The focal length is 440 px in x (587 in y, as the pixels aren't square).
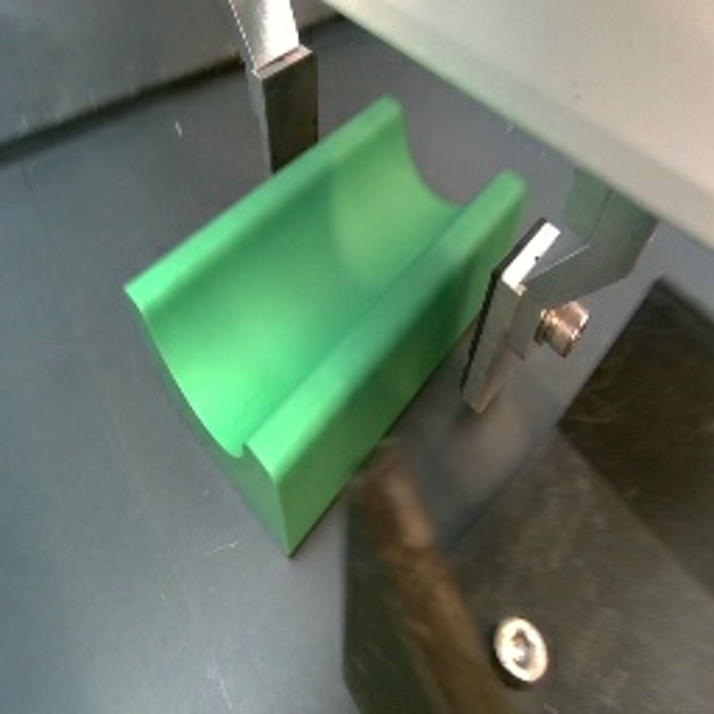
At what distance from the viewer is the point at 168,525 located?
4.57 inches

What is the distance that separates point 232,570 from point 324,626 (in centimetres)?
2.6

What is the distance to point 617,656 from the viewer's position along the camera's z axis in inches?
3.80

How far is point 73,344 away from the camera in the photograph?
0.145 metres

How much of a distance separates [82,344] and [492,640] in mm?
140

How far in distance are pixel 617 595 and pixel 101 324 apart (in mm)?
164

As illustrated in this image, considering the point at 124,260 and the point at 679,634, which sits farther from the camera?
the point at 124,260

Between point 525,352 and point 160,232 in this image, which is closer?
point 525,352

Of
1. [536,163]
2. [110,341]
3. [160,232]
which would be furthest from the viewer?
[536,163]

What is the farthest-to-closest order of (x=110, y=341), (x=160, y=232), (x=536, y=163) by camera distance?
(x=536, y=163) > (x=160, y=232) > (x=110, y=341)

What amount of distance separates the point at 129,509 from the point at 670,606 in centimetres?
13.7

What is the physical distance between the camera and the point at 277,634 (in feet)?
0.342

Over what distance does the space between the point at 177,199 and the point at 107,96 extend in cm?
6.2

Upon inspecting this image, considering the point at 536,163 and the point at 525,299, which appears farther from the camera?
the point at 536,163

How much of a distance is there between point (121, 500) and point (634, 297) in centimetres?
17.8

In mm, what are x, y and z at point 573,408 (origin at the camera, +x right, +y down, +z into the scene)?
(63, 10, 121)

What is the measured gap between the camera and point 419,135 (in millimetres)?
206

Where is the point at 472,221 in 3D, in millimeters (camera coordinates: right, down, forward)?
(35, -29, 122)

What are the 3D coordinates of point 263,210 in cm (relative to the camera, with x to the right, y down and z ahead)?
(-2.4, -3.2, 12.4)

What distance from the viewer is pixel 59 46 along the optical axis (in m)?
0.192

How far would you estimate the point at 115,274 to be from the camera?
0.525ft

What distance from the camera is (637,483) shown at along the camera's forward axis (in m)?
0.112

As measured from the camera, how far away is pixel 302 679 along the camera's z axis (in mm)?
100
